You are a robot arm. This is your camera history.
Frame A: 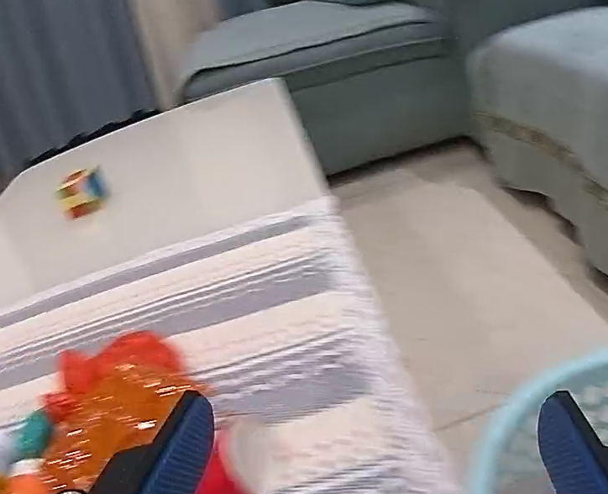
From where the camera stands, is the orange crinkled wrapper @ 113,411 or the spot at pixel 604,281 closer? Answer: The orange crinkled wrapper @ 113,411.
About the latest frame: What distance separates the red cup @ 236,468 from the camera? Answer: 264mm.
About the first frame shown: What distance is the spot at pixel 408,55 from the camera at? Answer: 1275mm.
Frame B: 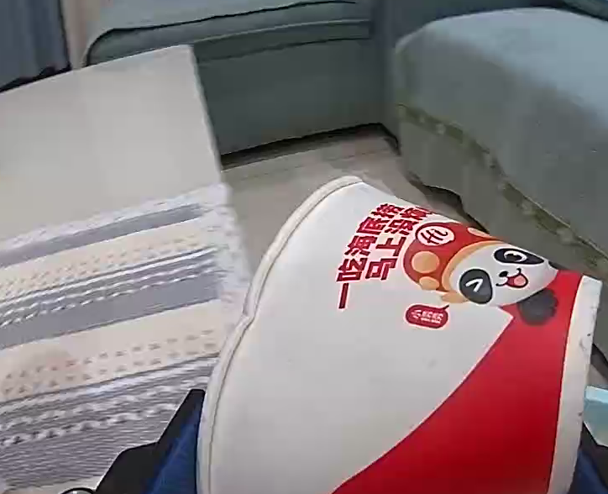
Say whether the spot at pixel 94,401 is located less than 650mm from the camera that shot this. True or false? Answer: True.
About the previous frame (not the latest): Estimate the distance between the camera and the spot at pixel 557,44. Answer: 842mm.
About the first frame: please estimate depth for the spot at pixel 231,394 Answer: 365mm.
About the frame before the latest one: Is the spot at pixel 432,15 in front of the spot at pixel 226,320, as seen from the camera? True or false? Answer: False.
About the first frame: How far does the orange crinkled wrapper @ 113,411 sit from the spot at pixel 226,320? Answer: 154mm.
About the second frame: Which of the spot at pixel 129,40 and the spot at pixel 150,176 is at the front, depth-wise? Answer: The spot at pixel 150,176.
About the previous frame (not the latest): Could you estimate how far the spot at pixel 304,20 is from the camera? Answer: 1469mm.
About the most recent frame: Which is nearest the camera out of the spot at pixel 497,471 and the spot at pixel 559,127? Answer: The spot at pixel 497,471.
